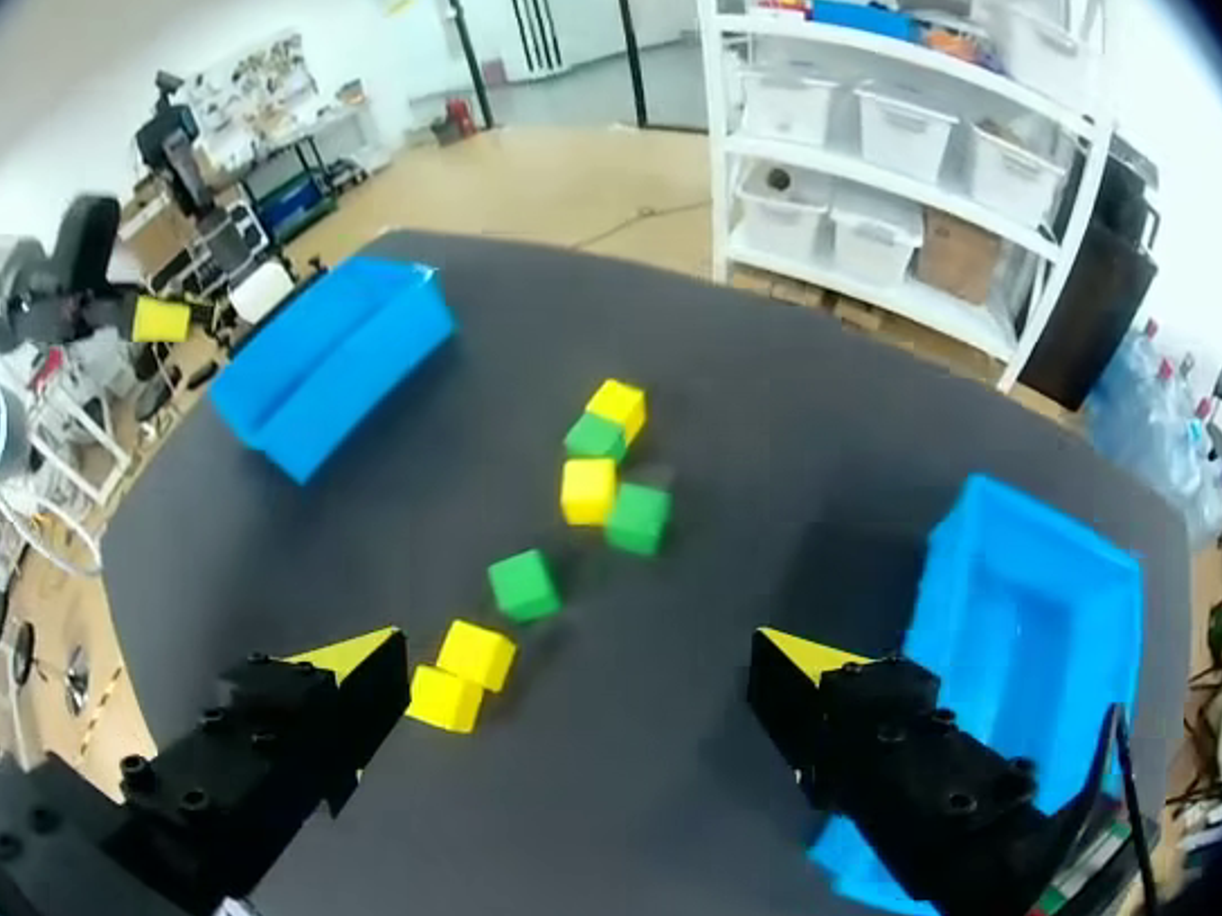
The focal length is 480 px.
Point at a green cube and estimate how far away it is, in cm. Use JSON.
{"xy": [520, 588], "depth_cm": 25.7}
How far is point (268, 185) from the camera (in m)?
3.007
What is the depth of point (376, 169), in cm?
346.3
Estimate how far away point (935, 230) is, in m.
1.073
